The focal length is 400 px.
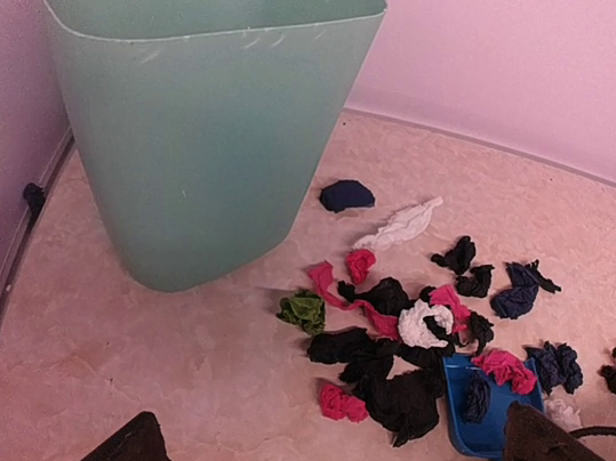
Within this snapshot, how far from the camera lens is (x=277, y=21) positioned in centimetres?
33.4

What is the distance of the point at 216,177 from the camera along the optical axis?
0.795 feet

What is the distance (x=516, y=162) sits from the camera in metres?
0.63

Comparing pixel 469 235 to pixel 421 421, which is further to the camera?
pixel 469 235

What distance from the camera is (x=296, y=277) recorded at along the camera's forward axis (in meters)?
0.40

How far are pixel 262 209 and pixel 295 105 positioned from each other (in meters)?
0.11

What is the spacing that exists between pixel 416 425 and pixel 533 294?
22.4 cm

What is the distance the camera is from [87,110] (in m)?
0.18

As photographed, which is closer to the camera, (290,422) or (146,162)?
(146,162)

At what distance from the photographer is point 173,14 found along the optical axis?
323 mm

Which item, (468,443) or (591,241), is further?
(591,241)

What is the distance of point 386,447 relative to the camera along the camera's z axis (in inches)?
12.35

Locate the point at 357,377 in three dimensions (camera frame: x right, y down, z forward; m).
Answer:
(0.043, 0.131, 0.342)

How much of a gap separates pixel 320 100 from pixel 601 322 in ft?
1.66

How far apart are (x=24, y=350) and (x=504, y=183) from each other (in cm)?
65.7

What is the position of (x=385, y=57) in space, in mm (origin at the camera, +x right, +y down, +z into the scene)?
(109, -249, 536)

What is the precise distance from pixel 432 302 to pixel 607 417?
0.979 feet

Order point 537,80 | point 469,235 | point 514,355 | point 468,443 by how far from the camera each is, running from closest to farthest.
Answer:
point 468,443
point 514,355
point 469,235
point 537,80

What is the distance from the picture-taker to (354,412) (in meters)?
0.32

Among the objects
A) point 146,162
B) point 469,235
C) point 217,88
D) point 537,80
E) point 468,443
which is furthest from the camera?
point 537,80

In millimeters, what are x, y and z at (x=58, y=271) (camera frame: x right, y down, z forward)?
(-244, 38, 342)

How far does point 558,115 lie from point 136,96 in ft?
2.27

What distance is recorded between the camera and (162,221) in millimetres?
256
